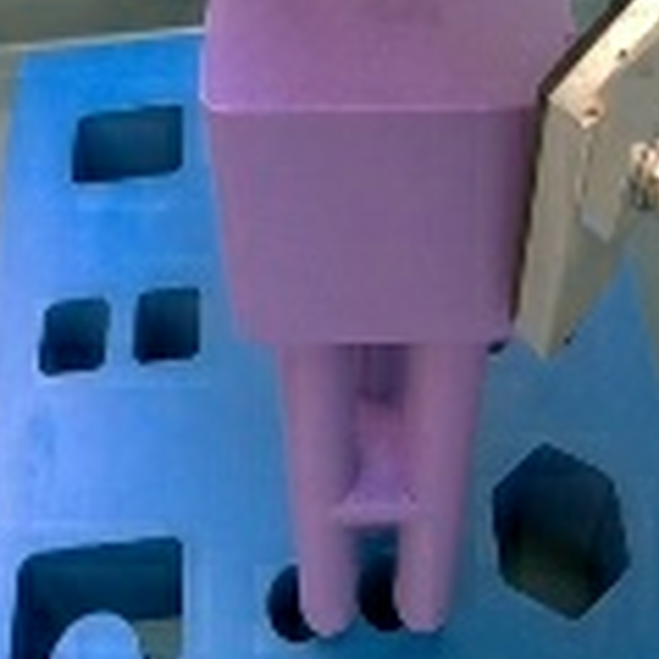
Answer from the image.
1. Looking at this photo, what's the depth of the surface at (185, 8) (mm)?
442 mm
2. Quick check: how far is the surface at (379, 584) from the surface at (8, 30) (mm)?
301 mm
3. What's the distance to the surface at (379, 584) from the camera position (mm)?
263 mm
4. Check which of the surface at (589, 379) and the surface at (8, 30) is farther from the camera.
the surface at (8, 30)
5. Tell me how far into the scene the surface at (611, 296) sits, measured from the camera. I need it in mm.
293 mm
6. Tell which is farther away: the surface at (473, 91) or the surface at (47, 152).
the surface at (47, 152)
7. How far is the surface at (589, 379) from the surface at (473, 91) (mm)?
180 mm
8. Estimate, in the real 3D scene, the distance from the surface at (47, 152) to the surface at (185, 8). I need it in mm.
130 mm
